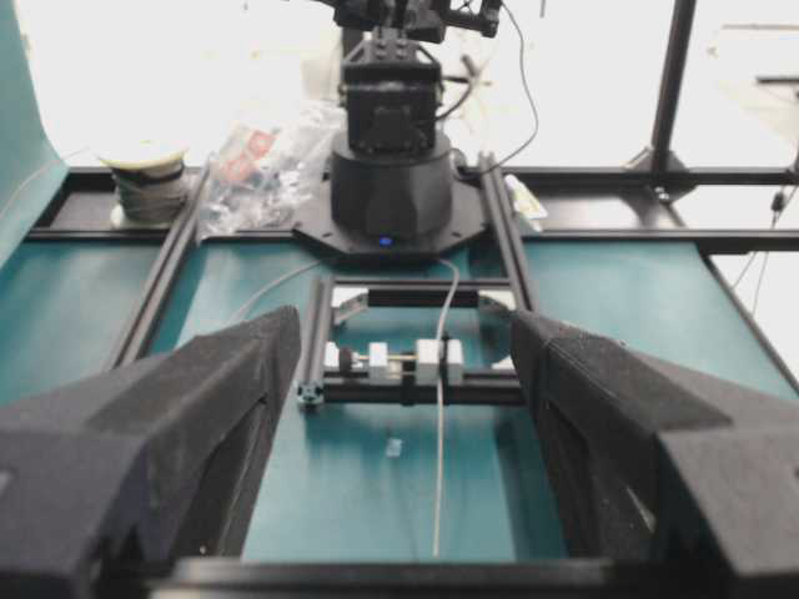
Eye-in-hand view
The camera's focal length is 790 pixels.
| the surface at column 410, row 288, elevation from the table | 0.030 m |
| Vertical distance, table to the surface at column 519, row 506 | 0.000 m |
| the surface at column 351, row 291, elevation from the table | 0.032 m |
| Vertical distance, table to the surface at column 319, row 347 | 0.036 m |
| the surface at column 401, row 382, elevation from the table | 0.039 m |
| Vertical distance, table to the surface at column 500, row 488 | 0.000 m |
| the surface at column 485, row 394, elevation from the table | 0.034 m |
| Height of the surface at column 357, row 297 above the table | 0.030 m |
